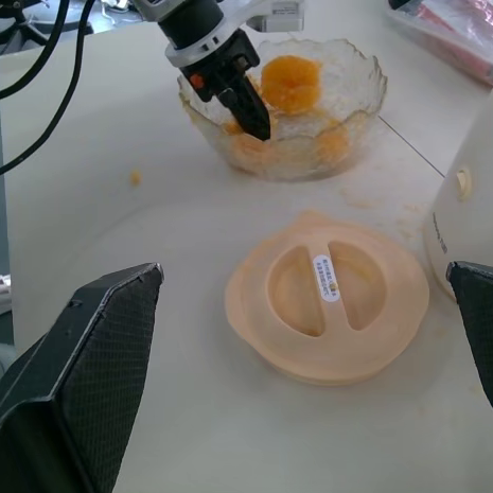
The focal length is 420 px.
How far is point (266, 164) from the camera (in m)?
0.359
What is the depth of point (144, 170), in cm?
40.2
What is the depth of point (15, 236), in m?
0.366
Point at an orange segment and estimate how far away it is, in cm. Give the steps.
Pixel: (292, 89)
Opposite edges: (291, 55), (291, 113)
Size in pixels = 113 - 55 = 58 px
Physical size: about 5.6 cm
Distance = focal length * physical size / size in pixels = 420 * 5.6 / 58 = 40.6 cm
